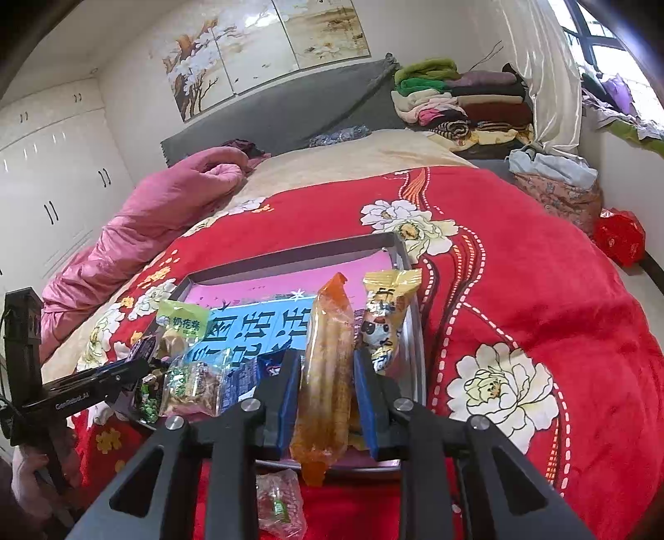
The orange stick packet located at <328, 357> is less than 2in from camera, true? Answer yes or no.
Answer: No.
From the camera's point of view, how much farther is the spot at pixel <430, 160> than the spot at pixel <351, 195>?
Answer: 5.0in.
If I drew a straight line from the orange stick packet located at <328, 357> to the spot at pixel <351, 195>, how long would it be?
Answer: 17.0in.
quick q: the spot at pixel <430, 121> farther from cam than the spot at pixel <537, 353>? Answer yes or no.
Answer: Yes.
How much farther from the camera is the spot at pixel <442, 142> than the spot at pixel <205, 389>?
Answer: 39.2in.
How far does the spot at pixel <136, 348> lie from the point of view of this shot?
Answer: 8.1in.
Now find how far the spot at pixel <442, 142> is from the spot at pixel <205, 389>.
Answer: 60.9in.
